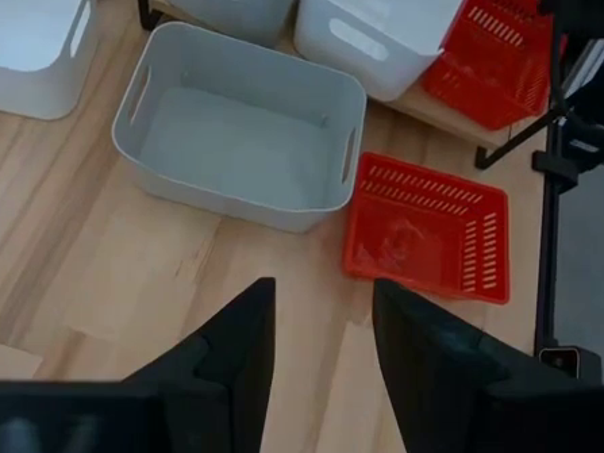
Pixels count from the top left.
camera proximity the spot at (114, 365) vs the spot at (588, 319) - the spot at (114, 365)
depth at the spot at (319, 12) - 373 millimeters
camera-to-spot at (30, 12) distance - 421 millimeters
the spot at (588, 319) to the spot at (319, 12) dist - 1510 millimeters
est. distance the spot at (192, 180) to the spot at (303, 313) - 162 millimeters
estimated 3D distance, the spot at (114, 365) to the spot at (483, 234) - 358 millimeters
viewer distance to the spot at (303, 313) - 399 millimeters
